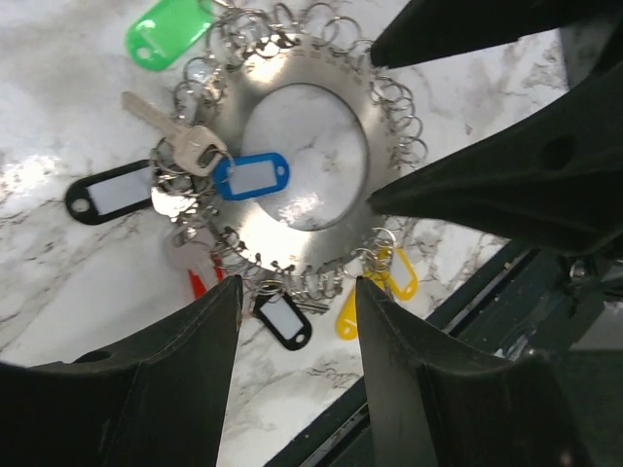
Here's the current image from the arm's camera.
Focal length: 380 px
- If you scatter-plot the objects' pixel coordinates on matplotlib's default y-up axes without inverting them, which of the silver key near (191,141) or the black tag near (277,311) is plotted lower?
- the silver key
- Are both of these false from the camera's view: 'the silver key near (191,141) is left of the gripper' and 'the gripper is right of the silver key near (191,141)'?
- no
- To set a sponge in the opposite half of the image from the silver key near (191,141), should the robot put it in the left or right half?
- right
- To keep a tool well away from the black tag near (277,311), on which side of the green tag near (171,26) should it wait, right or left in the image?
- left
- Suppose the green tag near (171,26) gets packed so it sits right over the black tag near (277,311). In the photo, does the green tag near (171,26) move left or right?
- right
